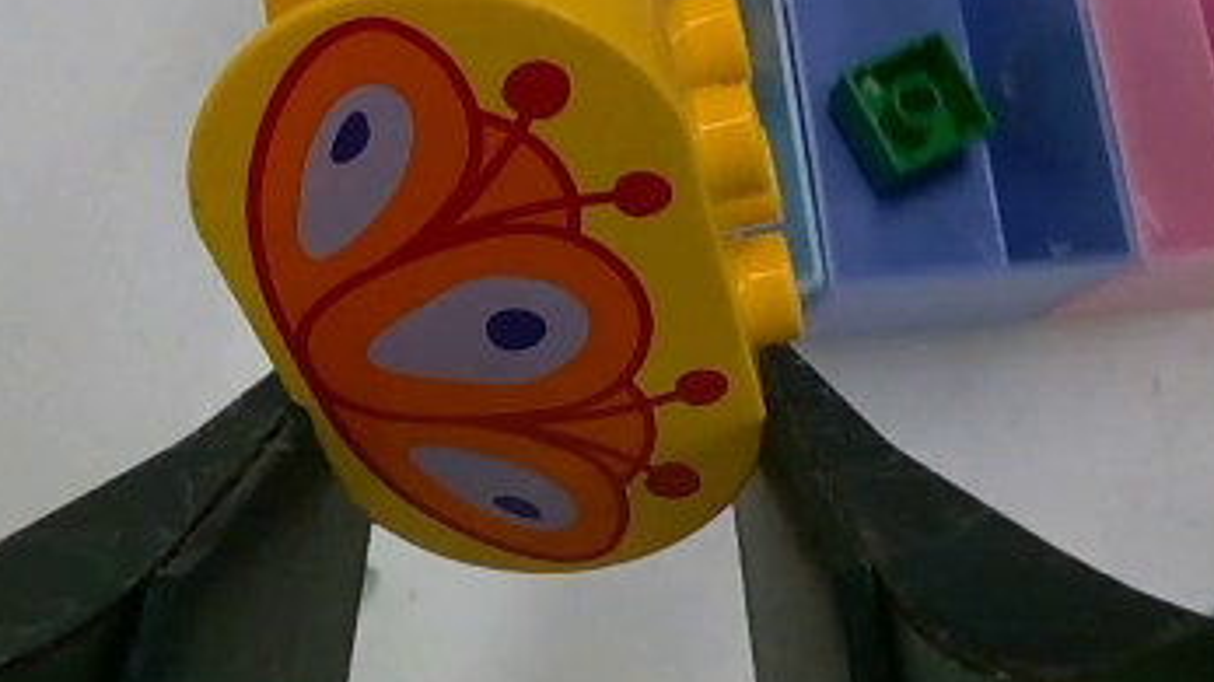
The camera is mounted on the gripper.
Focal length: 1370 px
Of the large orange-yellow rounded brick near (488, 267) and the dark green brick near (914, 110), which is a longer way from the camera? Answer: dark green brick
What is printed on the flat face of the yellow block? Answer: It has an orange butterfly design with dark red outlines and pale patches with dark blue spots.
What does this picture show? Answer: A gripper with dark fingers is holding a yellow toy block with a printed face, next to some coloured bins on a pale surface.
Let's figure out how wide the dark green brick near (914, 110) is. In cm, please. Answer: 3.7
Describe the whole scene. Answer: Two dark gripper fingers reach in from the bottom and hold a large yellow toy block decorated with an orange butterfly design. At the upper right, a blue bin holds a small green brick, and a pink bin sits beside it. Everything is over a pale, plain surface.
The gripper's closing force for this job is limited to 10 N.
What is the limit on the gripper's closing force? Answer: The closing force is limited to 10 N.
